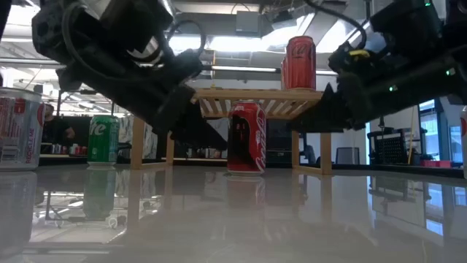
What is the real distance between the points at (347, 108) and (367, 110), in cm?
1.9
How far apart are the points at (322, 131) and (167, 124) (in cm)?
26.4
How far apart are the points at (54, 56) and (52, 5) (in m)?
0.069
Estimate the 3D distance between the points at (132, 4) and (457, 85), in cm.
38.9
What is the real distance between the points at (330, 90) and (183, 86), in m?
0.170
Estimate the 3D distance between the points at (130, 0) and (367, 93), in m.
0.278
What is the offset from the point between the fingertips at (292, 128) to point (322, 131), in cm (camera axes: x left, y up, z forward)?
-5.5, -0.6, 2.2
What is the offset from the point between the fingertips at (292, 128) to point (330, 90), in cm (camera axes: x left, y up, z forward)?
-2.2, 4.3, -8.8
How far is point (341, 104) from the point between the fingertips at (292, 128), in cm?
10.1
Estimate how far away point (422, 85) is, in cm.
28.7
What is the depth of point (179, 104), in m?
0.236
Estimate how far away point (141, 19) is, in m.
0.274
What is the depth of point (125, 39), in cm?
28.4
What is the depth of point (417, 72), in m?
0.289
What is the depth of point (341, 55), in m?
0.312
